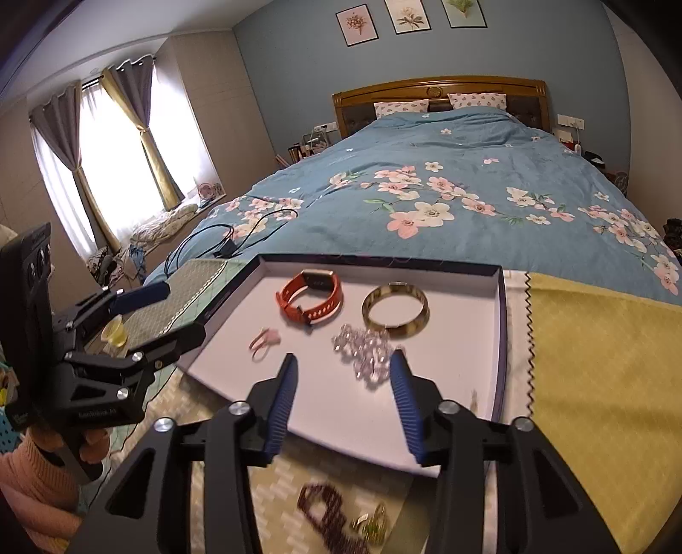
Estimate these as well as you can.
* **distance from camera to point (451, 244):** 16 inches
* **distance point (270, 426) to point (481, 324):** 8 inches
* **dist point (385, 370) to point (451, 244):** 12 inches
